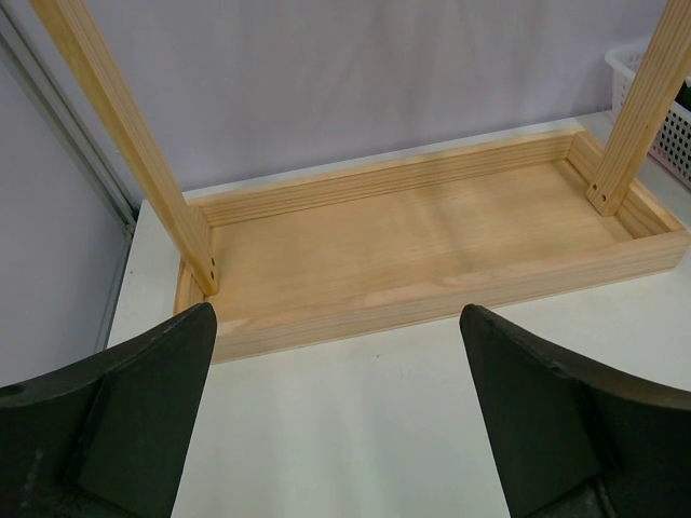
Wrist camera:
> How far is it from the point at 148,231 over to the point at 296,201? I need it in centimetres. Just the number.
23.0
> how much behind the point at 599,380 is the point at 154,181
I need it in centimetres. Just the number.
31.0
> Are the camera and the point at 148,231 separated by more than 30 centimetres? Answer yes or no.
yes
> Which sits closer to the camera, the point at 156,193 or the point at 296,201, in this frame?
point at 156,193
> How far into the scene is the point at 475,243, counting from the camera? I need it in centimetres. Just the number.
53.4
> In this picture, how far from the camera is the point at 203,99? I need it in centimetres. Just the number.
57.9
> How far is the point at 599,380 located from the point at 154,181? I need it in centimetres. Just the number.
39.9
